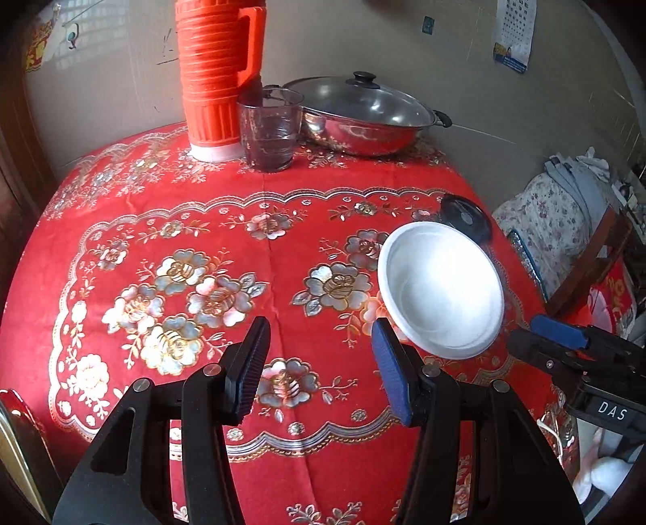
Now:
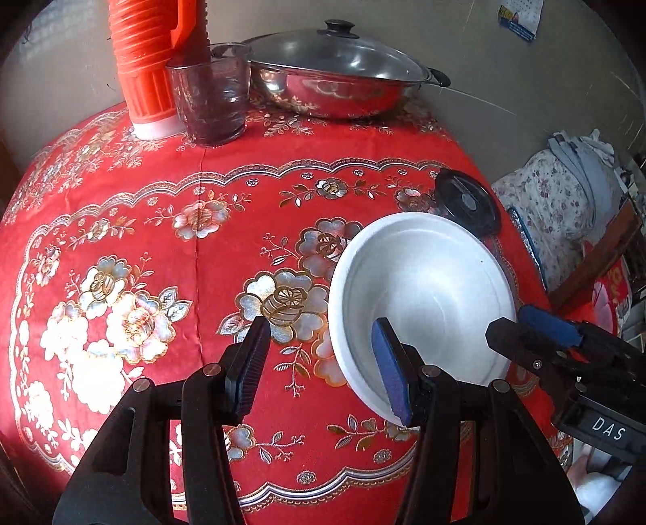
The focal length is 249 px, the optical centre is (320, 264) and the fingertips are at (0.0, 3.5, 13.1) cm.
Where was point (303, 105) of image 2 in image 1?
[338, 144]
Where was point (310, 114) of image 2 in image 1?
[343, 152]
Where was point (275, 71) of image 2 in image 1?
[315, 115]
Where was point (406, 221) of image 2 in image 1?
[422, 228]
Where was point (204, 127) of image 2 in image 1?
[263, 156]
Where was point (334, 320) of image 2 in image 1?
[375, 295]
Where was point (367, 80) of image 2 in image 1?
[387, 126]
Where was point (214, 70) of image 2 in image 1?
[273, 111]
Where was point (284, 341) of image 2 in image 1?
[341, 309]
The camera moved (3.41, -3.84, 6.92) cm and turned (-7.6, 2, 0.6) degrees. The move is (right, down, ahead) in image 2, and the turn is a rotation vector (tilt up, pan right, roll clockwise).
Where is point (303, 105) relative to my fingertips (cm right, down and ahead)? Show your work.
Match in image 1: (338, 144)
Lens distortion: too large to triangulate
Estimated depth ≈ 25.1 cm
Right of the camera ≈ -1.9 cm
Down from the camera ≈ -18.8 cm
From the fingertips = (right, down, depth) - fingertips = (-1.9, -18.8, 25.1) - (0.0, 3.5, 13.1) = (-1.9, -22.3, 12.0) cm
Between the fingers? no
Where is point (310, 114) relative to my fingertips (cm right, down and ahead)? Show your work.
Match in image 1: (343, 152)
Lens distortion: too large to triangulate
Estimated depth ≈ 26.5 cm
Right of the camera ≈ -1.2 cm
Down from the camera ≈ -18.2 cm
From the fingertips = (right, down, depth) - fingertips = (-1.2, -18.2, 26.5) - (0.0, 3.5, 13.1) = (-1.2, -21.7, 13.4) cm
Between the fingers? no
